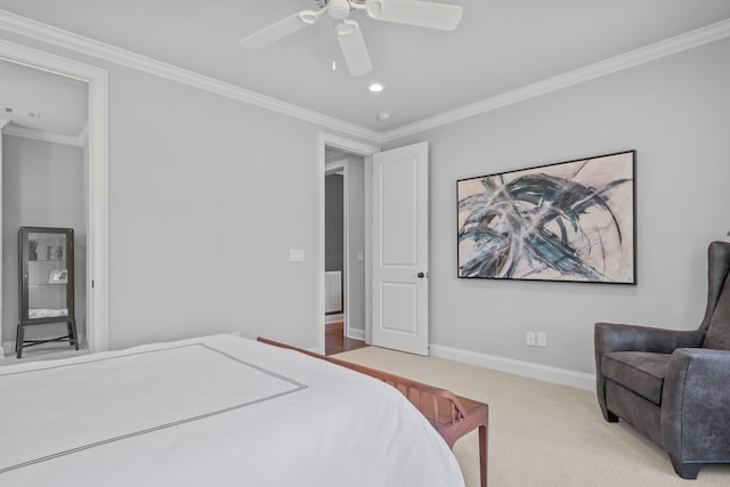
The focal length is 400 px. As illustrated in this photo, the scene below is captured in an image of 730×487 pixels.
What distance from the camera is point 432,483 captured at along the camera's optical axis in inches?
53.1

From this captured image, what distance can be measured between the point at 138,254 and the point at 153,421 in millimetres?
2075

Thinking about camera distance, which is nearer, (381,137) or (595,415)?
(595,415)

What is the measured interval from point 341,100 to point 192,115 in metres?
1.33

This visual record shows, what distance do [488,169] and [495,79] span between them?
836 millimetres

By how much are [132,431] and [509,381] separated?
3008 millimetres

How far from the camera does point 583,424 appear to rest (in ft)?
8.23

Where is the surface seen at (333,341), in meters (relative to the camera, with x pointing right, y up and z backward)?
(-0.40, -1.24, -5.05)

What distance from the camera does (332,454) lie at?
1.18 metres

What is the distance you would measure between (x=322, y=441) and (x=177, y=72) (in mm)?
3041

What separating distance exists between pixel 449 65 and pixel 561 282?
1.96 m

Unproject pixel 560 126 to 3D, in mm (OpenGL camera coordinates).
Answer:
(1643, 987, -3357)

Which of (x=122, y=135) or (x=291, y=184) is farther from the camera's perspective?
(x=291, y=184)

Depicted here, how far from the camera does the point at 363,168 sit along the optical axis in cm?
533

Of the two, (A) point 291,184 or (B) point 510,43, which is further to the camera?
(A) point 291,184

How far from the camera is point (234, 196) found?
347 cm

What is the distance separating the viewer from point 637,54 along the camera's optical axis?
2.90 m

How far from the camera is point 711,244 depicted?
8.10ft

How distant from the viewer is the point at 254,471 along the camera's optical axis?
3.36 feet

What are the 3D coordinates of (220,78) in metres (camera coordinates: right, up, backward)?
(-1.19, 1.36, -3.29)

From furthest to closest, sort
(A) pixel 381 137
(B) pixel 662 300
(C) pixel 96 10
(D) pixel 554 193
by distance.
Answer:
(A) pixel 381 137 > (D) pixel 554 193 > (B) pixel 662 300 > (C) pixel 96 10

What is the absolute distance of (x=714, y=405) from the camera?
188 cm

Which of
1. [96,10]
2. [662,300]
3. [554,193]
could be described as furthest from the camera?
[554,193]
